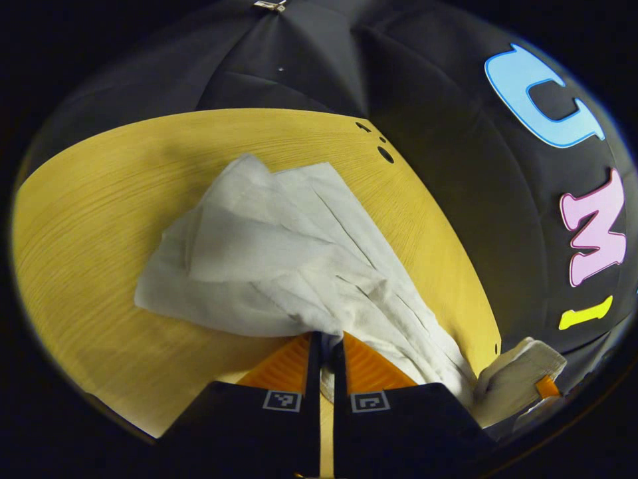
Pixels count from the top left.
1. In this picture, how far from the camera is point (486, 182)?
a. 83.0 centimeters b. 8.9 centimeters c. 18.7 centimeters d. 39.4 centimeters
d
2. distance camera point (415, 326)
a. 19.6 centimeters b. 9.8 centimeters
a
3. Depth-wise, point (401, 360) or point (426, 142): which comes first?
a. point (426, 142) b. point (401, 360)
b
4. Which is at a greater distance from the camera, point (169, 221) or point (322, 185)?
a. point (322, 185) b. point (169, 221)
a
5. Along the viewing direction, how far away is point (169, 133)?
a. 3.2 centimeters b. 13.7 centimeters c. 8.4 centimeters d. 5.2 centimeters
b
